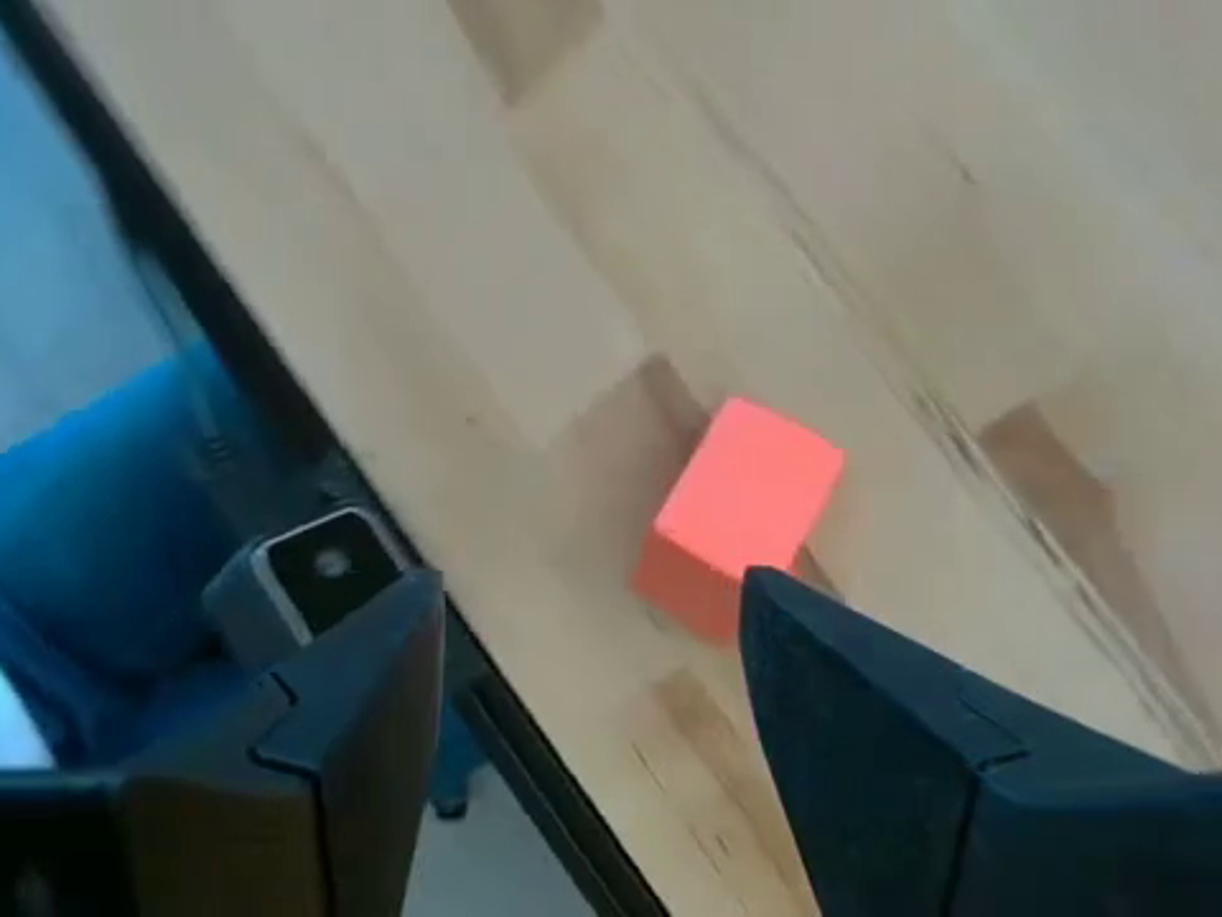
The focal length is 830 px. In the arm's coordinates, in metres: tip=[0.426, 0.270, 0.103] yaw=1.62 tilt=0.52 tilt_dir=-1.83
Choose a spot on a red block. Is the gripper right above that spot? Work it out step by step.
Red block: pixel (742, 513)
Where the gripper would land: (760, 474)
Gap right in the picture ≈ -0.002 m
Gap up in the picture ≈ -0.008 m
Picture right, in the arm's axes = (cos(yaw), sin(yaw)) = (cos(1.62), sin(1.62)) = (-0.049, 0.999)
Picture up, in the arm's axes = (-sin(yaw), cos(yaw)) = (-0.999, -0.049)
Move = gap right × picture right + gap up × picture up = -0.002 × (-0.049, 0.999) + (-0.008) × (-0.999, -0.049) = (0.008, -0.002) m
Target = tip + move = (0.426, 0.270) + (0.008, -0.002) = (0.434, 0.268) m
Length of the move = √(0.008² + (-0.002)²) = 0.008 m
Lined up (within 0.02 m)? 0.008 < 0.02, so yes
